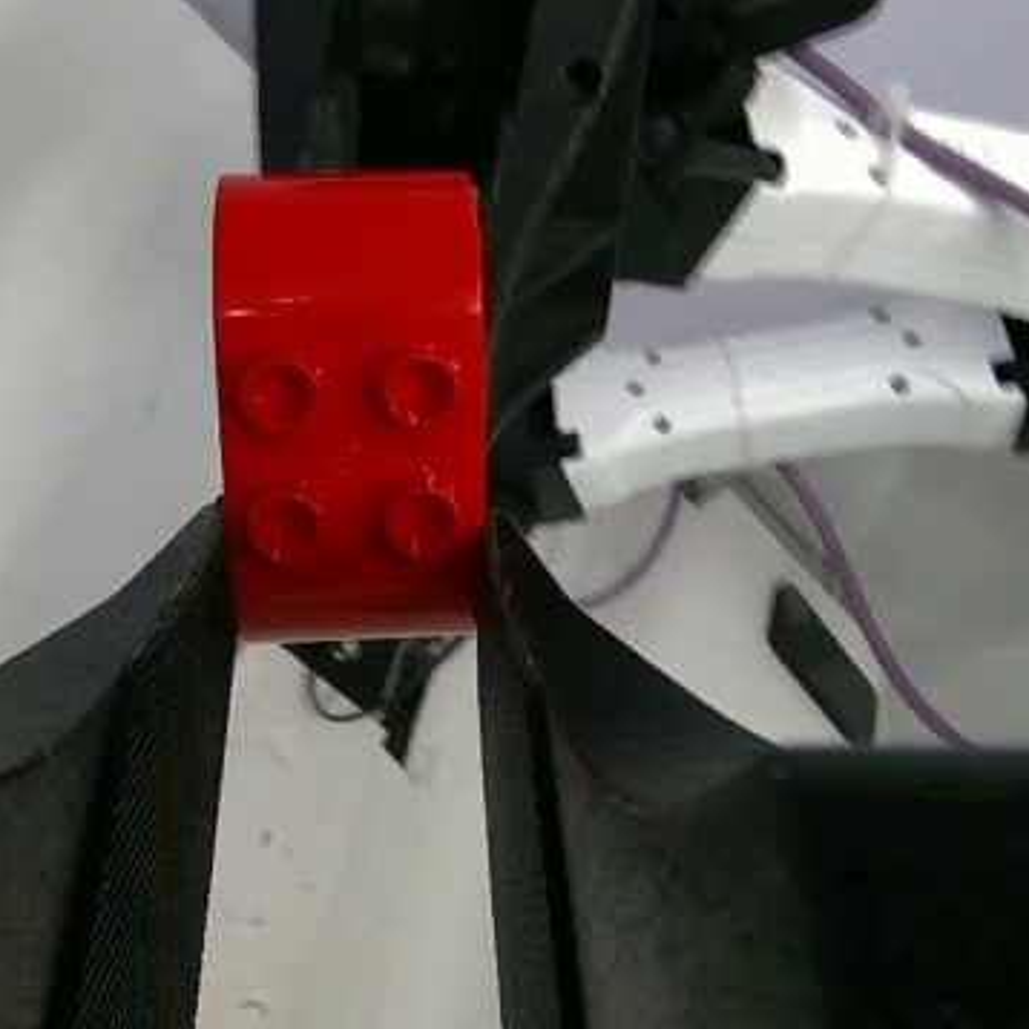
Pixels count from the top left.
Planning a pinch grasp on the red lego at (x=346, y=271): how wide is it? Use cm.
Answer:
~3.0 cm
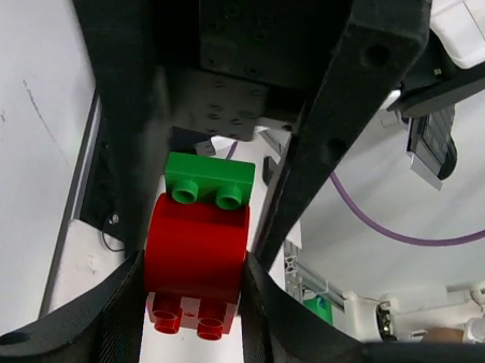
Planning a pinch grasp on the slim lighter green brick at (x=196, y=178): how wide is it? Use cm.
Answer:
~1.5 cm
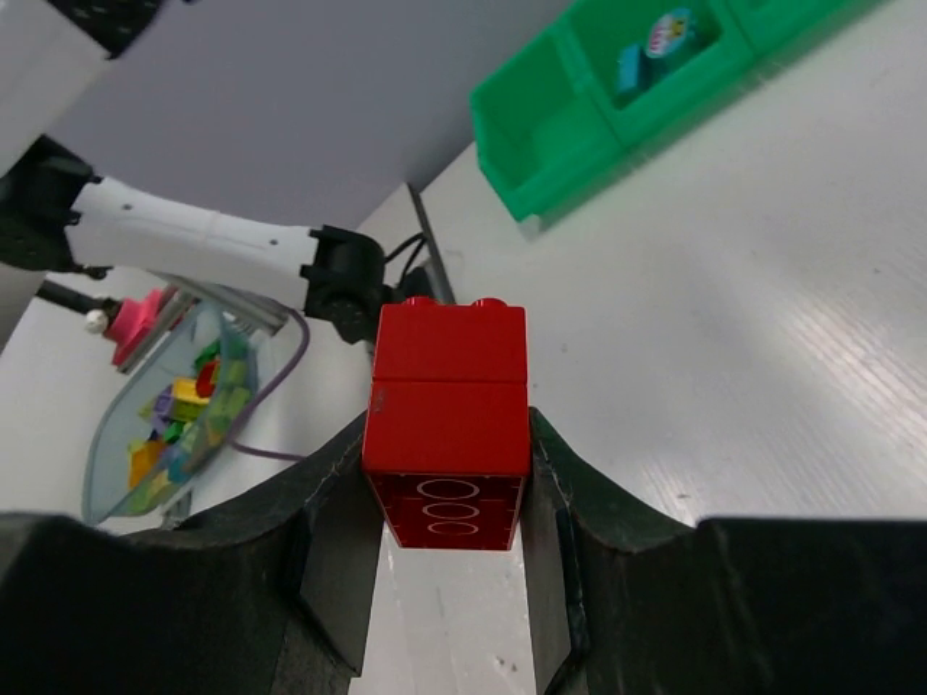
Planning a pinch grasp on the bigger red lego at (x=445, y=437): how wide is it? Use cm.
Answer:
~3.2 cm
